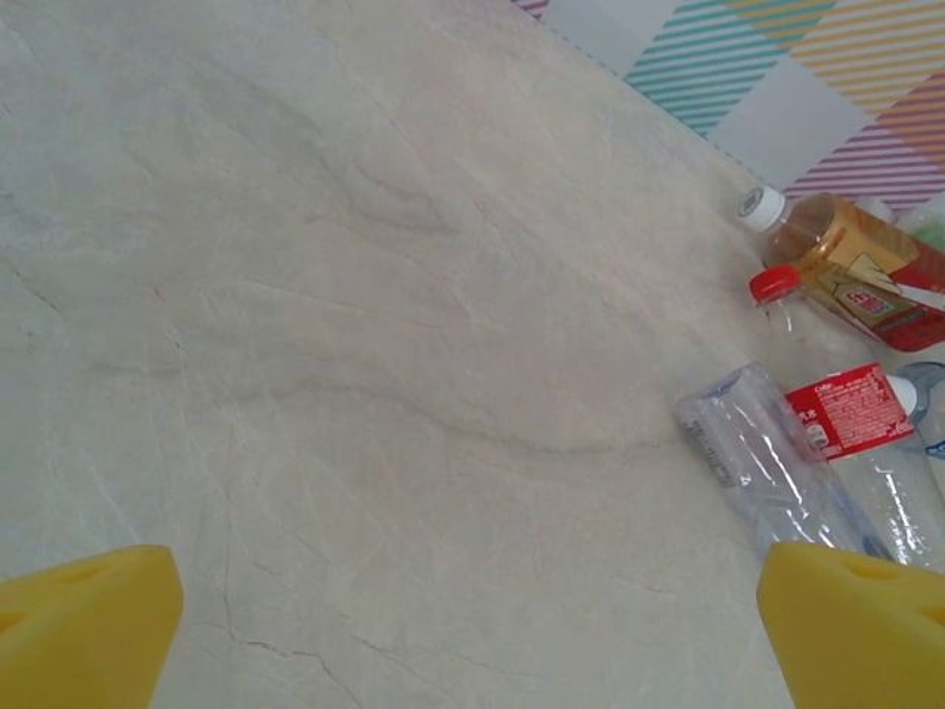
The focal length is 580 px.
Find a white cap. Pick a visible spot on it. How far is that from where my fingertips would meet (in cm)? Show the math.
Where the fingertips would meet: pixel (469, 575), depth ≈ 9.3 cm
White cap: pixel (762, 206), depth ≈ 40.5 cm
Ahead = object depth - fingertip depth = 40.5 - 9.3 = 31.2 cm
Right of the fingertips ≈ 20.9 cm
Down from the fingertips ≈ -14.1 cm
Total distance = √(ahead² + right² + down²) = √(31.2² + 20.9² + (-14.1)²) = 40.1 cm
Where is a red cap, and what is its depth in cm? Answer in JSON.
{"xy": [772, 284], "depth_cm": 38.0}
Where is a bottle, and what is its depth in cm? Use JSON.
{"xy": [864, 269], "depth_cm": 40.2}
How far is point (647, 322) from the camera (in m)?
0.376
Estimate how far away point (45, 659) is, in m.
0.065
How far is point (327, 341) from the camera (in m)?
0.289
